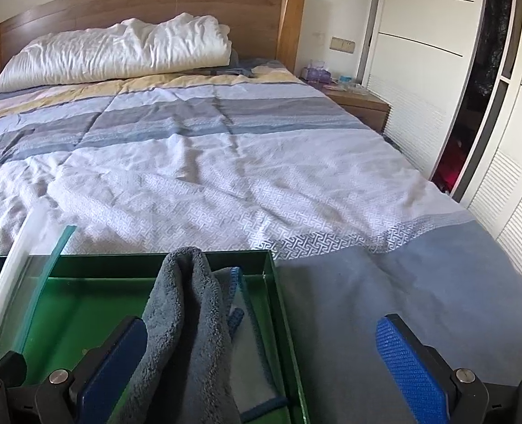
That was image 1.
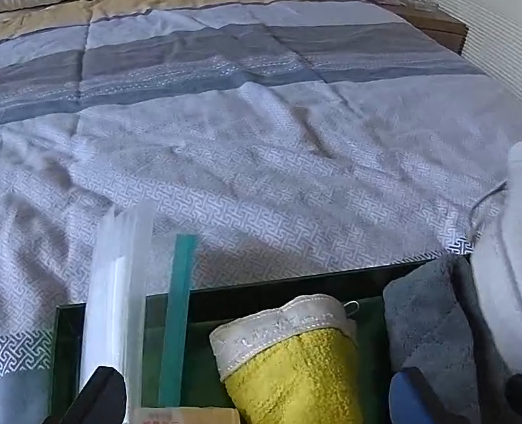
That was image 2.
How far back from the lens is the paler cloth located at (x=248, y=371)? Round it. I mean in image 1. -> About 7 inches
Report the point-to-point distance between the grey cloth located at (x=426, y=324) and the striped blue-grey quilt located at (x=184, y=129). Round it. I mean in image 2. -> About 12 inches
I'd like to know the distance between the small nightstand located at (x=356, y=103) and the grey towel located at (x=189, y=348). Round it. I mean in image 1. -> About 54 inches
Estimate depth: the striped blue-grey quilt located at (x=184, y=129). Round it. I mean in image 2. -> About 16 inches
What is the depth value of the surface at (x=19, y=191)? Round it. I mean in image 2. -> About 13 inches
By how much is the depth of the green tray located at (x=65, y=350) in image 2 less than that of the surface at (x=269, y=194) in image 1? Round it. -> 6 inches
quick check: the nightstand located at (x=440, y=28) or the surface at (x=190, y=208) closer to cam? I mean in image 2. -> The surface at (x=190, y=208)
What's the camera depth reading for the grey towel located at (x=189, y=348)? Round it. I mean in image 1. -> About 6 inches
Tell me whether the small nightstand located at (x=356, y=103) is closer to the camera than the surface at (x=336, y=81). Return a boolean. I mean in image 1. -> True
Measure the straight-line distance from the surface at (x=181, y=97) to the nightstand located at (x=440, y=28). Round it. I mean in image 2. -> About 47 inches
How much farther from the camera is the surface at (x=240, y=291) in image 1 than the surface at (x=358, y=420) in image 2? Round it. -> 2 inches
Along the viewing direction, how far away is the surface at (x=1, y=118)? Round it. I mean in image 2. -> About 17 inches
